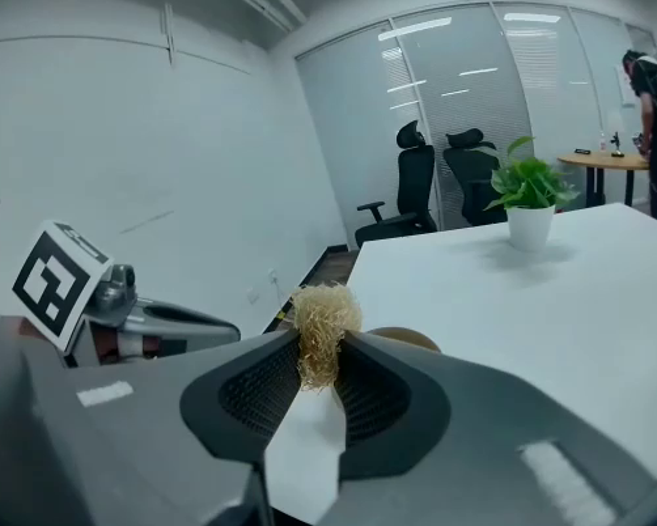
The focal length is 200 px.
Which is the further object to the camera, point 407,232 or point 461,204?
point 461,204

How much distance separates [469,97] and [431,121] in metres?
0.440

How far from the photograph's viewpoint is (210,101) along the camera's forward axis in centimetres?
96.4

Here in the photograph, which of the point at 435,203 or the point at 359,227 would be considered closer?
the point at 435,203

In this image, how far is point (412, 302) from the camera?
321mm

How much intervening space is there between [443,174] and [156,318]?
2.166 m

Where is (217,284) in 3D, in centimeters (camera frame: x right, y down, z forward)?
(-64.8, 14.0, 108.3)

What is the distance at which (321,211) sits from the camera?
7.307 feet

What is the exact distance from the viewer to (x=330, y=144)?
1.883 metres

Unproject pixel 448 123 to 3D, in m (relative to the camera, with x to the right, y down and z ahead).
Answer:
(1.132, -1.255, 1.401)

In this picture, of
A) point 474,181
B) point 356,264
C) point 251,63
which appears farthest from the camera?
point 251,63

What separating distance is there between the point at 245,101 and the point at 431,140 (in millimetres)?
1728

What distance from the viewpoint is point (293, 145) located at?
6.075ft

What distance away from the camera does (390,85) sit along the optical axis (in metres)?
1.396

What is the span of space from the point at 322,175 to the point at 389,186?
73.1 centimetres

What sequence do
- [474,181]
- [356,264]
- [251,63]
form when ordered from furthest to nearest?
[251,63]
[474,181]
[356,264]

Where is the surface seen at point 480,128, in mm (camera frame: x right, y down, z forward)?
(1431, -1185, 1308)

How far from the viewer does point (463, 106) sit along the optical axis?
126.6 cm

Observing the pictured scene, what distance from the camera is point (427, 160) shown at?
1085 millimetres

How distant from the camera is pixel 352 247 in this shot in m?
2.362

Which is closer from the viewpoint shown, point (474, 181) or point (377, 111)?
point (474, 181)

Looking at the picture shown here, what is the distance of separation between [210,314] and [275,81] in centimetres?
233.9

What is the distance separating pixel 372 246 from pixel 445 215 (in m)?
1.724
